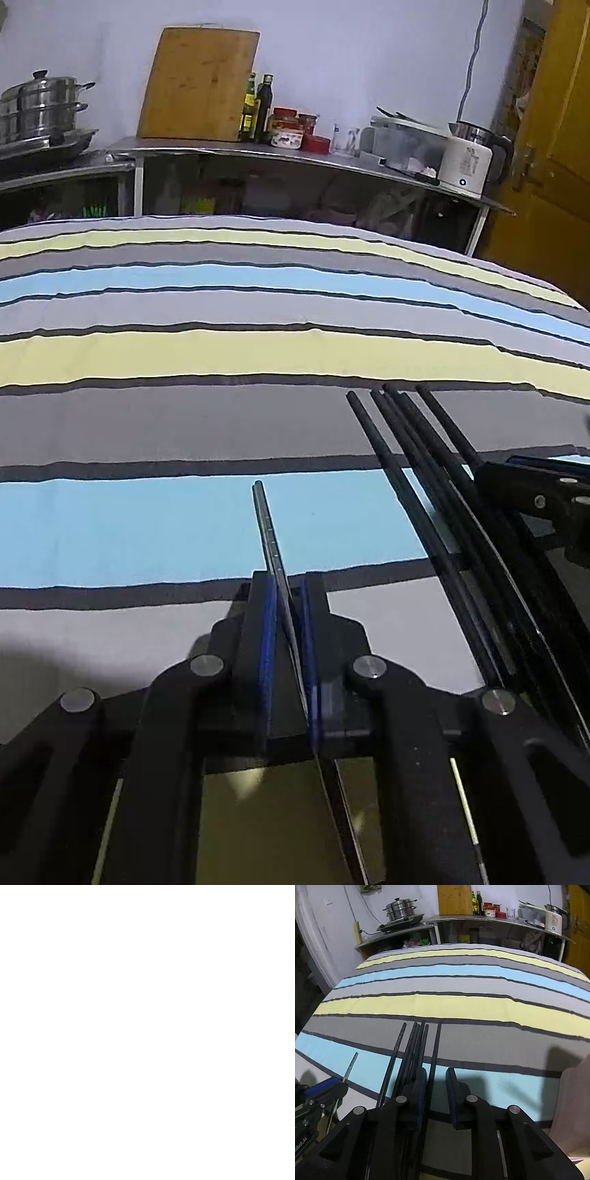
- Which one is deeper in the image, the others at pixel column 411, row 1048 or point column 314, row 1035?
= point column 314, row 1035
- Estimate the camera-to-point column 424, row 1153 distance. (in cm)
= 8.1
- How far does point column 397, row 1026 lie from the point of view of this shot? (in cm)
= 17.1
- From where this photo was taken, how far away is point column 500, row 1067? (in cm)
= 12.0
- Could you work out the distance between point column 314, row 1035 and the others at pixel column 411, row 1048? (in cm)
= 22.6
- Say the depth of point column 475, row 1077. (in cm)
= 11.9
